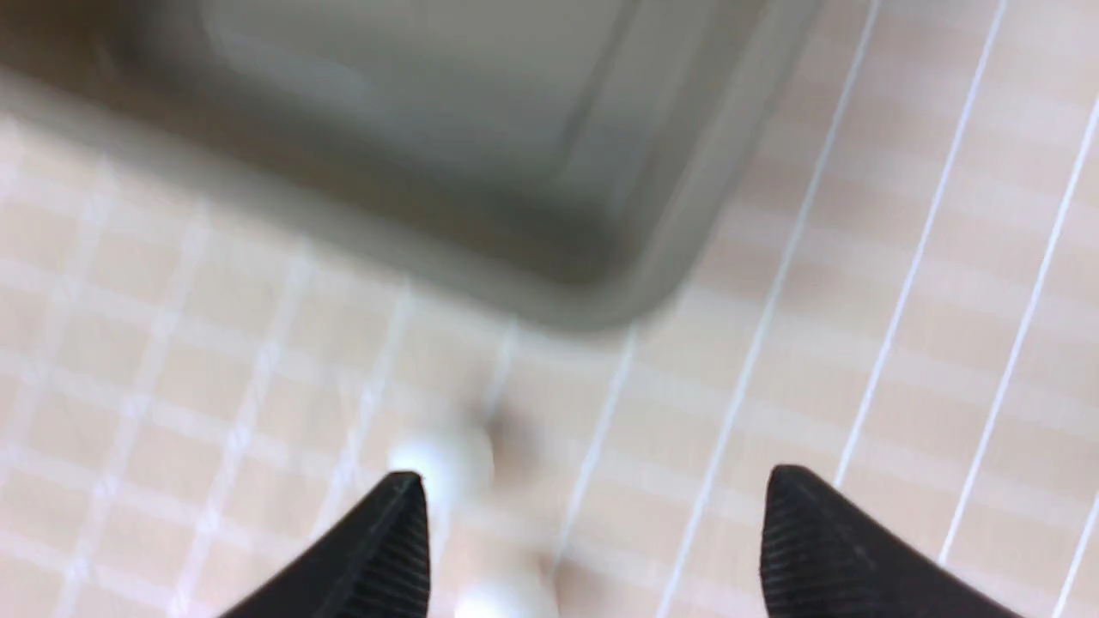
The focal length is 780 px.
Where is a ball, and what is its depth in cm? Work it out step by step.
Position in the image: (444, 453)
Edges: (435, 426), (450, 508)
Size in the image = √((450 − 435)² + (508 − 426)²) = 83 px
Physical size ≈ 3.4 cm
Distance = focal length × physical size / size in the image = 780 × 3.4 / 83 = 32.0 cm
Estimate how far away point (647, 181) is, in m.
0.308
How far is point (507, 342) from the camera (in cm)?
31.5
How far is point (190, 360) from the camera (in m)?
0.325
